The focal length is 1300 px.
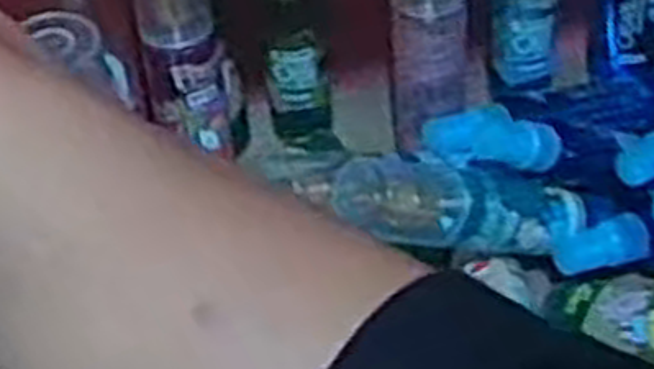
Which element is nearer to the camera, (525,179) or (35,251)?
(35,251)

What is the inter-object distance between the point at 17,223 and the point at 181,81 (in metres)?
0.365

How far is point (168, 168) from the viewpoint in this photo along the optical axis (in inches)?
10.86

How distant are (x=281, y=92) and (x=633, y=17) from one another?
0.627 ft

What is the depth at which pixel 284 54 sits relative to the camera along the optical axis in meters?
0.679

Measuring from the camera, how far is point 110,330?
0.845 feet

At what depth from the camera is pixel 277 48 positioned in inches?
26.62

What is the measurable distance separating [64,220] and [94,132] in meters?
0.021

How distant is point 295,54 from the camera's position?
68.0 centimetres

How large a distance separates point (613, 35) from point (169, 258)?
0.490 meters

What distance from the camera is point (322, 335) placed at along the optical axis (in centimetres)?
25.4

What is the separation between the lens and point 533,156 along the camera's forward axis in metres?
0.579

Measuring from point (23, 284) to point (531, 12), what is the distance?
0.458 m

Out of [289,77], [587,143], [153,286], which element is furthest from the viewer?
[289,77]

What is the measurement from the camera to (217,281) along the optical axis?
0.849 feet

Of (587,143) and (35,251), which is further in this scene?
(587,143)

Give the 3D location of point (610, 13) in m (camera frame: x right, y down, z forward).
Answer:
(0.151, -0.091, 0.695)

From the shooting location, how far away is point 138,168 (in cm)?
26.9

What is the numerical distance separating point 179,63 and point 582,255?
0.208m

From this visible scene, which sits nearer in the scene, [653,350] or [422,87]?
[653,350]

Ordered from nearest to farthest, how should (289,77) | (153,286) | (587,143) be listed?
(153,286), (587,143), (289,77)

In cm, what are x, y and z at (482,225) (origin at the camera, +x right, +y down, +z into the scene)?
(6.8, 1.8, 56.6)

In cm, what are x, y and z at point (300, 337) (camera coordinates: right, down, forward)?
(-0.5, 3.0, 25.4)
